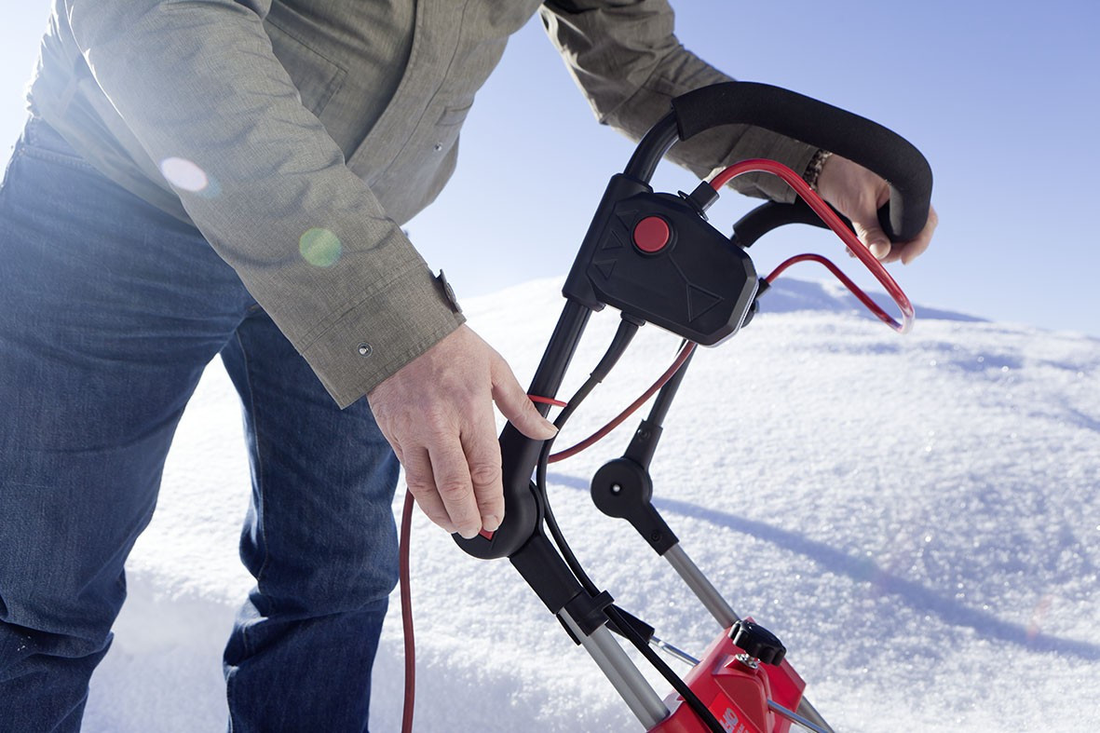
distance from camera to the black foam handle grip? Reply in plain English. In this image, the depth of the black foam handle grip is roughly 119.2 cm.
I need the length of the jacket cuff at (383, 333). Reply in plain English. The length of the jacket cuff at (383, 333) is about 14.0 cm.
Is the black foam handle grip small enough across to fit a 2 cm opening? True or false? False
